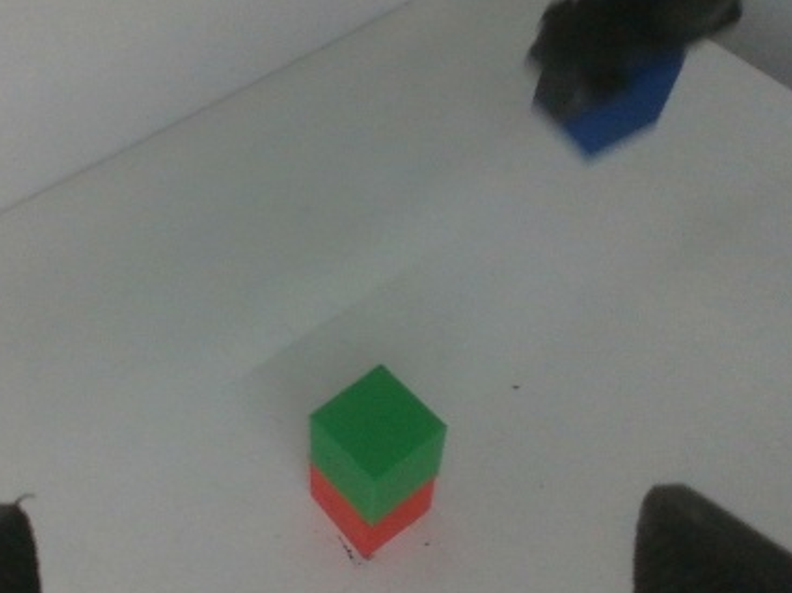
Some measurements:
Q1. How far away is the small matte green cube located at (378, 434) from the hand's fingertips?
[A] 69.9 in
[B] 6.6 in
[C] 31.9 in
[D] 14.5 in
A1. [D]

